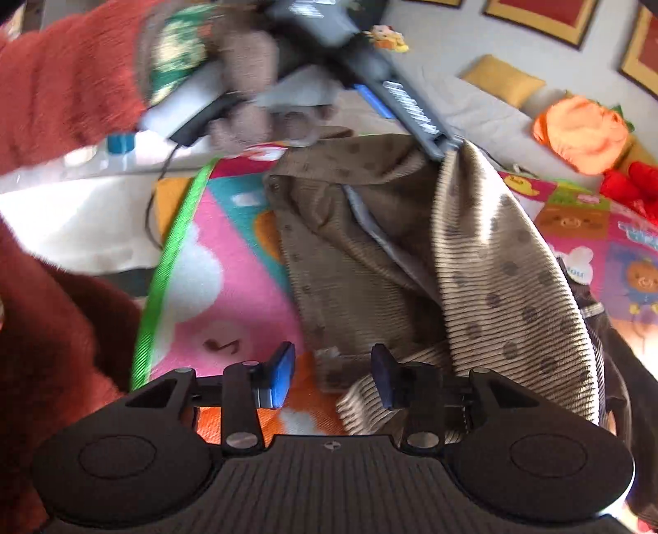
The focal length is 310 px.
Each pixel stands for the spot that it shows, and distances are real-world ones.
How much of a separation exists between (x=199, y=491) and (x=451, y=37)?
7.007ft

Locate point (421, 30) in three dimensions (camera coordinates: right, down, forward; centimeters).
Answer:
(59.5, -168.7, 151.2)

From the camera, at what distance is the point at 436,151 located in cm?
16.4

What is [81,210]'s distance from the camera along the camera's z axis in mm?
423

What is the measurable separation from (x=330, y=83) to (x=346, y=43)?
40 mm

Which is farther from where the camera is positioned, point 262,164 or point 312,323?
point 262,164

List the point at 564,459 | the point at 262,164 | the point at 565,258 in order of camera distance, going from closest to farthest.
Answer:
the point at 564,459 < the point at 262,164 < the point at 565,258

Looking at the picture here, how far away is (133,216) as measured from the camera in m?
0.468

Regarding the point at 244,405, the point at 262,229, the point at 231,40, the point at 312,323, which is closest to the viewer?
the point at 244,405

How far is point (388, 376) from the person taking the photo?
10.1 centimetres

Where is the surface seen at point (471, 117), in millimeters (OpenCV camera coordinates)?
(640, -749, 1178)

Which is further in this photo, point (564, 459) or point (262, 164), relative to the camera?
point (262, 164)

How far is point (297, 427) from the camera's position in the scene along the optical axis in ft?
0.448

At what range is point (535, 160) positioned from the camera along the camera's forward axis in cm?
93.6

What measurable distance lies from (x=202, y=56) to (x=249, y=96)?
0.122ft

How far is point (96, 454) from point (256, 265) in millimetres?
172

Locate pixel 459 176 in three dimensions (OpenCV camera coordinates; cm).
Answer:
(8.0, -6.5, 17.5)

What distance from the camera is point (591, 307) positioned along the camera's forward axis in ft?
0.948

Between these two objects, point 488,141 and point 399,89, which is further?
point 488,141

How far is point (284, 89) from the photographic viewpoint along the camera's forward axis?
153 millimetres

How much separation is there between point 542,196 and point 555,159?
373 millimetres

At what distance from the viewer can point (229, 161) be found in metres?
0.310

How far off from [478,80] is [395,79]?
62.17 inches
